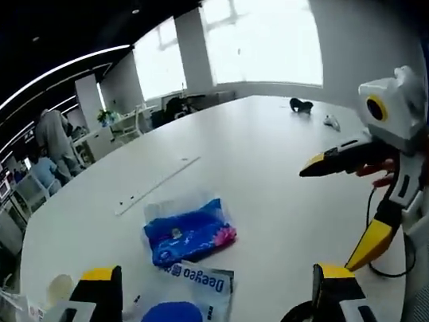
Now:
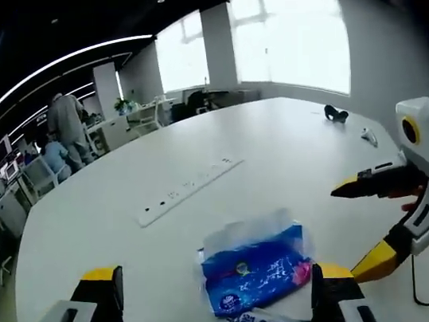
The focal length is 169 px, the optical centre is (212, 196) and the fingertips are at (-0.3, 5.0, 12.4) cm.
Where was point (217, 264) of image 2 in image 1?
[155, 228]
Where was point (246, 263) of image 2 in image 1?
[179, 229]
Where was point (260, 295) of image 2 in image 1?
[188, 251]
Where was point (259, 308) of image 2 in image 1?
[185, 260]
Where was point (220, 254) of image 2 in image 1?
[157, 220]
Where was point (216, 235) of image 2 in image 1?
[154, 207]
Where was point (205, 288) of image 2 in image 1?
[149, 247]
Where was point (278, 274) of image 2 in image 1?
[203, 236]
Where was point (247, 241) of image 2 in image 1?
[180, 212]
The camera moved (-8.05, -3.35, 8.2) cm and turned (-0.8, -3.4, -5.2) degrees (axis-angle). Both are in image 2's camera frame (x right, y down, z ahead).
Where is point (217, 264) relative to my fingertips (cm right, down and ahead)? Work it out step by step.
In image 1: (155, 228)
Lens distortion: too large to triangulate
Estimated depth ≈ 16.4 cm
Right of the camera ≈ 0.5 cm
Down from the camera ≈ 7.0 cm
From the fingertips = (right, down, depth) - fingertips = (0.5, 7.0, 16.4) - (-0.3, 5.0, 12.4) = (0.8, 2.0, 4.0) cm
Would the fingertips close on that exact spot? no
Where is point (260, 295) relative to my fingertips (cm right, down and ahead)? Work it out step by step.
In image 1: (188, 251)
Lens distortion: too large to triangulate
Estimated depth ≈ 15.3 cm
Right of the camera ≈ 5.2 cm
Down from the camera ≈ 10.5 cm
From the fingertips = (right, down, depth) - fingertips = (5.2, 10.5, 15.3) - (-0.3, 5.0, 12.4) = (5.5, 5.5, 2.9) cm
Would the fingertips close on that exact spot? no
